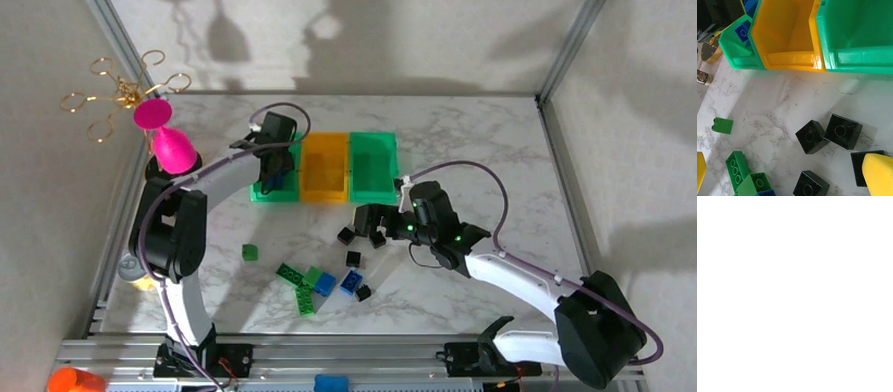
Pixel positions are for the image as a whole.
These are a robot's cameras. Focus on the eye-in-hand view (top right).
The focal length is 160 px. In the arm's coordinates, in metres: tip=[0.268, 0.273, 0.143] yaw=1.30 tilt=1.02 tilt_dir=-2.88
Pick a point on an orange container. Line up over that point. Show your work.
Orange container: pixel (787, 33)
Spot straight below the gripper: (849, 163)
Error right in the picture ≈ -0.081 m
Error up in the picture ≈ 0.229 m
Picture right, in the arm's axes = (cos(yaw), sin(yaw)) = (cos(1.30), sin(1.30)) = (0.267, 0.964)
Picture up, in the arm's axes = (-sin(yaw), cos(yaw)) = (-0.964, 0.267)
Move = error right · picture right + error up · picture up = -0.081 · (0.267, 0.964) + 0.229 · (-0.964, 0.267) = (-0.242, -0.017) m
Goal = tip + move = (0.268, 0.273) + (-0.242, -0.017) = (0.026, 0.256) m
Distance to move = √((-0.242)² + (-0.017)²) = 0.243 m
Lined up to begin with (within 0.02 m)? 0.243 ≥ 0.02, so no
